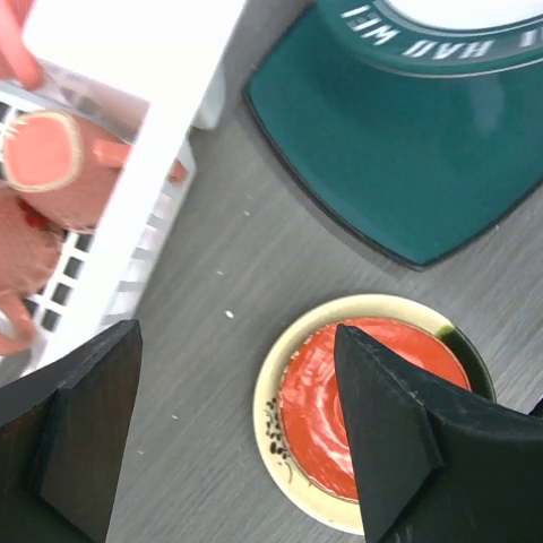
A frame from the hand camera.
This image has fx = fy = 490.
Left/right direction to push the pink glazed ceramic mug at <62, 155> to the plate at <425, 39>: right.
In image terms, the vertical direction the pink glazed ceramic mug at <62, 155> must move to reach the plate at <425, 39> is up.
